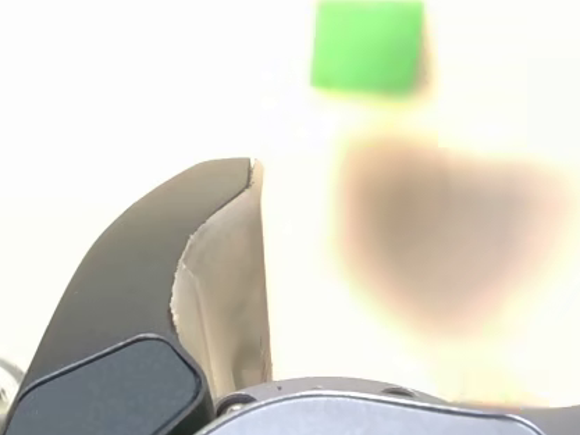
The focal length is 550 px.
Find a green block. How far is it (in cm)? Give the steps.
Pixel: (366, 50)
Opposite edges: (314, 43), (420, 48)
Span in pixels = sqrt((420 - 314)^2 + (48 - 43)^2) = 106 px
Physical span: about 4.2 cm
Distance from the camera = focal length * physical span / span in pixels = 550 * 4.2 / 106 = 21.8 cm
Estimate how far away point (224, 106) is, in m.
0.248
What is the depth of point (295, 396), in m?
0.061
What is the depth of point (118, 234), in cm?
9.2
